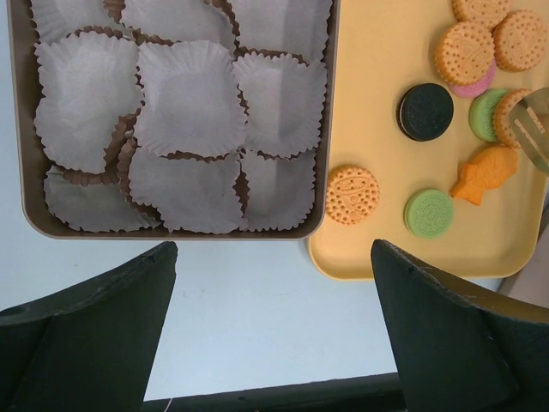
The z-distance from the camera to the black cookie at 425,112 is 27.0 cm.
The z-distance from the camera to the tin at 26,206 is 19.2 cm.
The z-distance from the camera to the lone tan round at 352,194 is 27.2 cm.
The z-distance from the camera to the pink disc at 477,85 is 27.8 cm.
The z-distance from the camera to the spot at 484,46 is 26.2 cm.
The z-distance from the camera to the spot at 202,132 is 24.0 cm.
